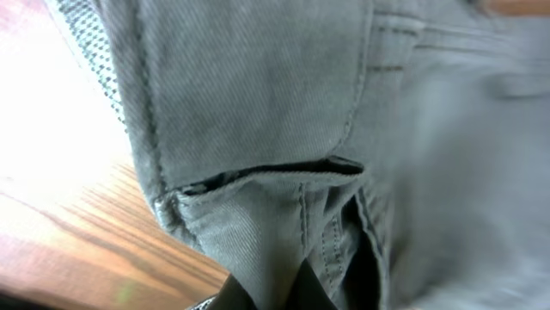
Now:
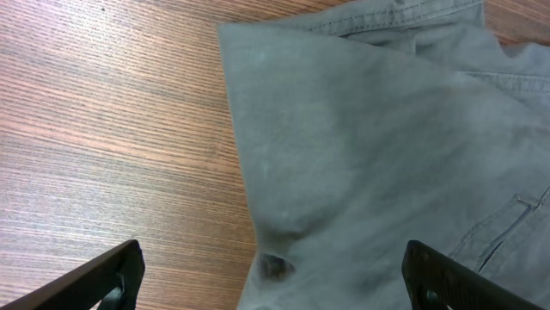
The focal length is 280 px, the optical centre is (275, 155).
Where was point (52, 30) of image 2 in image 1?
out of view
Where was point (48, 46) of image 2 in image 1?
out of view
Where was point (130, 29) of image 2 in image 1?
out of view
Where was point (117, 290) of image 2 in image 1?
on the gripper
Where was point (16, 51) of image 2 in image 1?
out of view
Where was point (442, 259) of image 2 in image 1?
on the gripper
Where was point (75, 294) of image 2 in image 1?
on the gripper
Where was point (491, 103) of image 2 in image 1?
out of view
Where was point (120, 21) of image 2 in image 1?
out of view
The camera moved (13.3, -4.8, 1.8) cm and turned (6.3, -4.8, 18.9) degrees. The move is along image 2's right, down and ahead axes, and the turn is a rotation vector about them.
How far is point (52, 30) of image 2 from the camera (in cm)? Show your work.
Match in image 1: out of view, so can't triangulate
Depth ≈ 16.3 cm
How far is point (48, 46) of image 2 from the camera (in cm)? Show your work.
Match in image 1: out of view, so can't triangulate
Depth ≈ 16.6 cm
